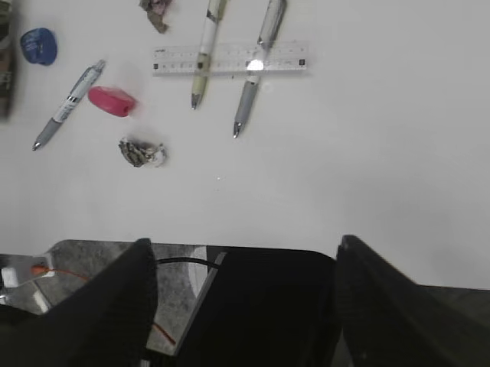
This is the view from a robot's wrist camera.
1. Does dragging the pink sharpener rightward take it away from the middle of the image?
No.
2. If this photo were mirrored horizontally, on which side of the pink sharpener would the gripper appear, left or right?
Left.
